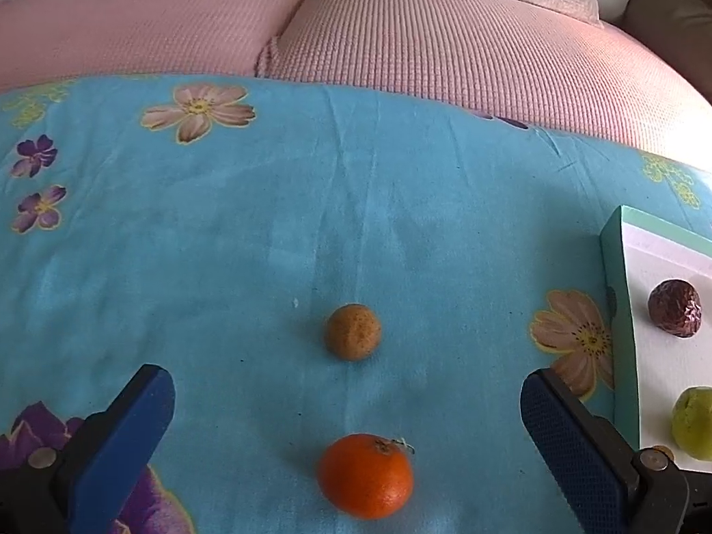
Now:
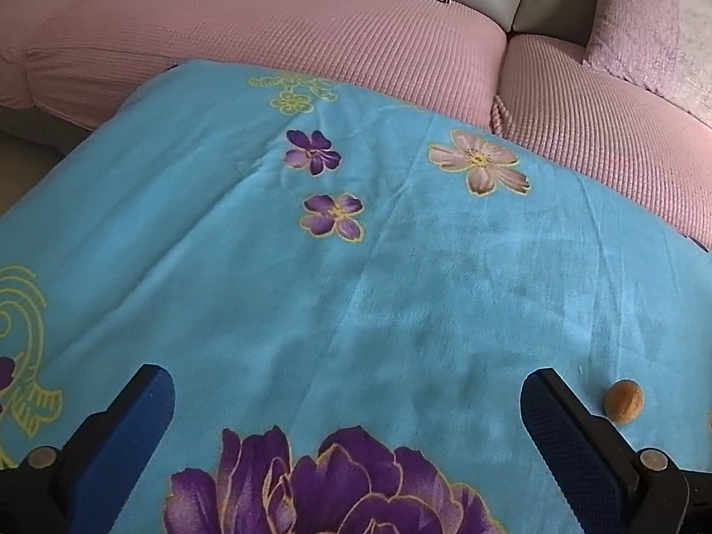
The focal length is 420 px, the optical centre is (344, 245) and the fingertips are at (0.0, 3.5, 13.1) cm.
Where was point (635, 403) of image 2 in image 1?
[357, 331]
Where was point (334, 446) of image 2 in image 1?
[22, 422]
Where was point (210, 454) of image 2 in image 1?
out of view
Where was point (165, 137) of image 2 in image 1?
out of view
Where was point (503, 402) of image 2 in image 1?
[184, 357]
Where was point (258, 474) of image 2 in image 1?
out of view
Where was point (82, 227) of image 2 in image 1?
out of view
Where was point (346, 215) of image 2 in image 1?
[48, 206]
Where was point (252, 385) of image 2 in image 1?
out of view
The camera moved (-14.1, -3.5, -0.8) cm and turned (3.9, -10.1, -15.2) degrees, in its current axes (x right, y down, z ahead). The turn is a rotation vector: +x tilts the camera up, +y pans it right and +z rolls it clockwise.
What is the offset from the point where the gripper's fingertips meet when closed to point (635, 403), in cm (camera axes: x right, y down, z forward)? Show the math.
In image 1: (357, 331)
Lens distortion: too large to triangulate
Depth by eye: about 18.4 cm
Right of the camera: about 16.5 cm
Down from the camera: about 8.9 cm
Offset = (right, down, depth) - fingertips = (16.5, 8.9, 18.4) - (0.0, 3.5, 13.1) = (16.5, 5.4, 5.3) cm
Between the fingers? no
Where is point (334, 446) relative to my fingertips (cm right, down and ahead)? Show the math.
In image 1: (22, 422)
Lens distortion: too large to triangulate
Depth by eye: about 17.1 cm
Right of the camera: about -0.4 cm
Down from the camera: about 8.9 cm
Offset = (right, down, depth) - fingertips = (-0.4, 8.9, 17.1) - (0.0, 3.5, 13.1) = (-0.4, 5.4, 4.0) cm
Between the fingers? no
